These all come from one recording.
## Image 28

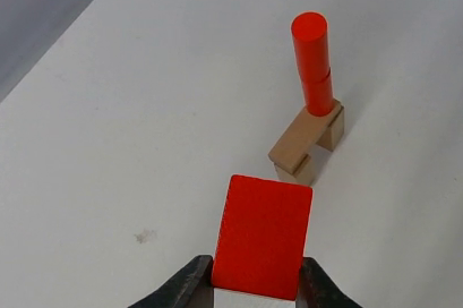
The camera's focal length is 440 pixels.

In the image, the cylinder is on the right.
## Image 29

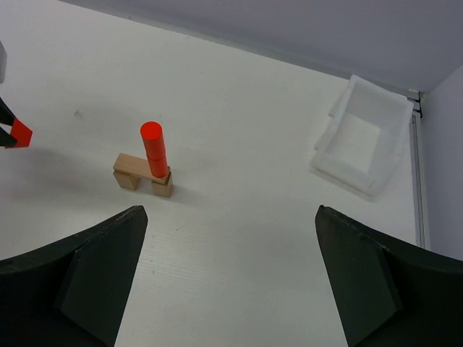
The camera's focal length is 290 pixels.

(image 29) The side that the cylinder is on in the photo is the left.
